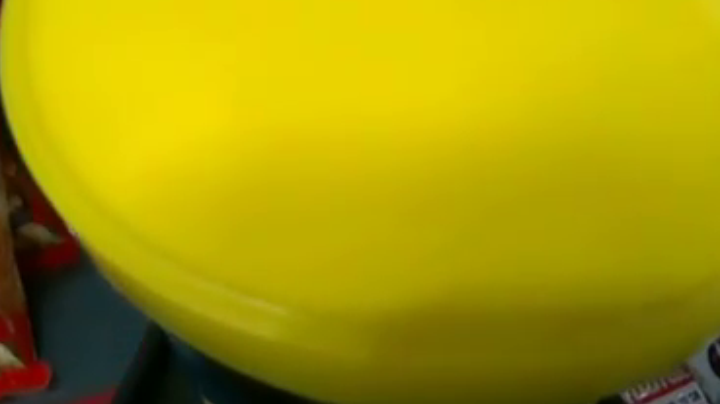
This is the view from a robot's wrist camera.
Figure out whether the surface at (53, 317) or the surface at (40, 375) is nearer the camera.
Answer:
The surface at (40, 375)
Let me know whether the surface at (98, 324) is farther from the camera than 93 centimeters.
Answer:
No
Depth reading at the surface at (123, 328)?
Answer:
About 43.8 centimeters
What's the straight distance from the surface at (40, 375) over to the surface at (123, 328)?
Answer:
About 6.4 centimeters
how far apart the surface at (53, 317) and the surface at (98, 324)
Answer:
About 5.0 centimeters
